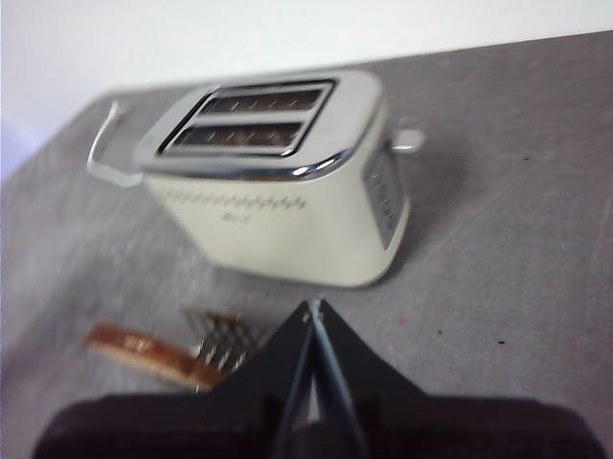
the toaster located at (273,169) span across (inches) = 10
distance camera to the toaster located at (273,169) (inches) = 14
